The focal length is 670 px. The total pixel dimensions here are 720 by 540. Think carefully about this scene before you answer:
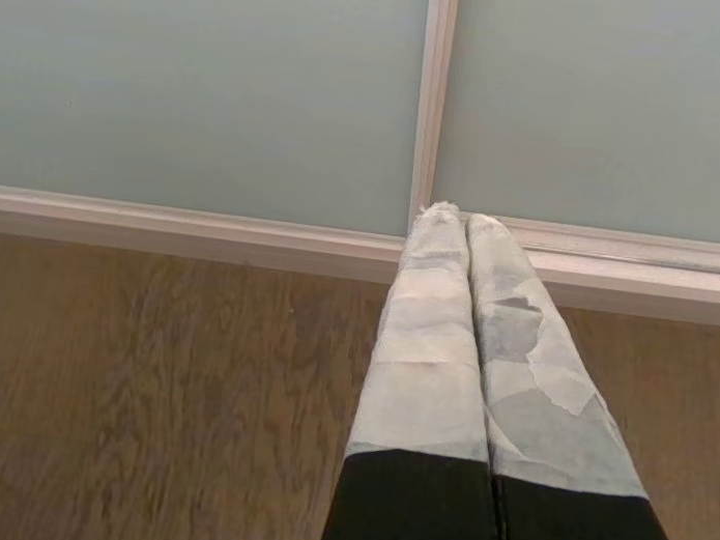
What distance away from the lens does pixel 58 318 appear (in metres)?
0.74

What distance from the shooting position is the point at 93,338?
72.6 centimetres

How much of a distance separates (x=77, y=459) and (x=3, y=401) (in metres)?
0.10

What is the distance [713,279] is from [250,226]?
50.9cm

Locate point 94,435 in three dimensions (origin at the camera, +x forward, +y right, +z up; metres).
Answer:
(0.679, -0.263, -0.165)

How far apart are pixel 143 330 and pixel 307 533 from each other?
27.9 centimetres

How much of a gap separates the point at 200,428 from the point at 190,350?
3.33 inches

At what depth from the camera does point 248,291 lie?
0.74 metres

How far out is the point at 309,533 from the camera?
0.60 meters

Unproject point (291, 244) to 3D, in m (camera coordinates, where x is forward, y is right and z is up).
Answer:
(0.725, -0.073, 0.028)

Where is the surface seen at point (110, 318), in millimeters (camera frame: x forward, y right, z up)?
(737, -269, -53)

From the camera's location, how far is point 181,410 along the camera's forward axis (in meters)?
0.69

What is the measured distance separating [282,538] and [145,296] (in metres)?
0.30

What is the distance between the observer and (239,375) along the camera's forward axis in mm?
701

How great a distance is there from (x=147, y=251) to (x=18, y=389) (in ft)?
0.63

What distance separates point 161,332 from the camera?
2.383ft

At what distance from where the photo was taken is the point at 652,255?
70.3 centimetres

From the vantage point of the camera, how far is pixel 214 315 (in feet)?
2.40
